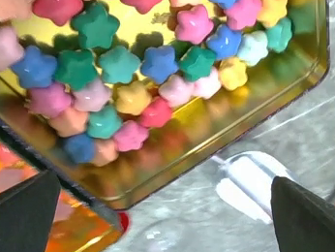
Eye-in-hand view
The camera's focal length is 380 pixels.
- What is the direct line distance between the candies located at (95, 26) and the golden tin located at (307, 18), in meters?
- roughly 0.132 m
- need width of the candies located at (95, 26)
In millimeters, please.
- Something like 22 mm.
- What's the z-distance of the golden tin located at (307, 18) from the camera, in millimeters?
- Its depth is about 237 mm.
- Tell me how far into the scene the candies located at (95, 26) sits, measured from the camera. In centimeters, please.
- It's roughly 19.0 cm from the lens.
